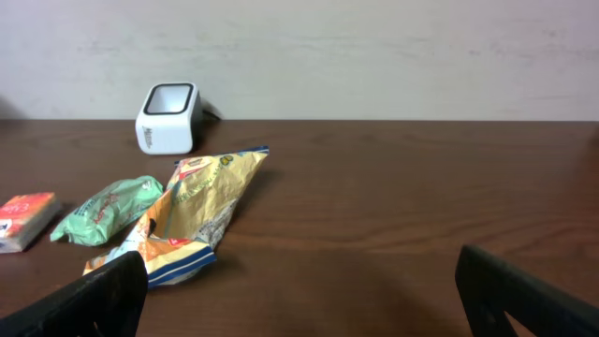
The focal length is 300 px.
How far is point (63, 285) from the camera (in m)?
0.286
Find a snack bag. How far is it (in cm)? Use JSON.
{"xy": [190, 225], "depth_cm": 32.5}
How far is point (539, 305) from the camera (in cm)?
6.4
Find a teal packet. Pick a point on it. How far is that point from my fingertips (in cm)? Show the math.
Where the fingertips would meet: at (296, 278), depth ≈ 9.5 cm
Teal packet: at (110, 210), depth ≈ 32.9 cm
Forward = object depth − fingertip depth = 32.9 − 9.5 = 23.4 cm
Right of the fingertips ≈ -20.3 cm
Down from the fingertips ≈ 1.2 cm
Straight-line distance = √(forward² + right² + down²) = √(23.4² + (-20.3)² + 1.2²) = 31.0 cm
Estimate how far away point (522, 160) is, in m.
0.453
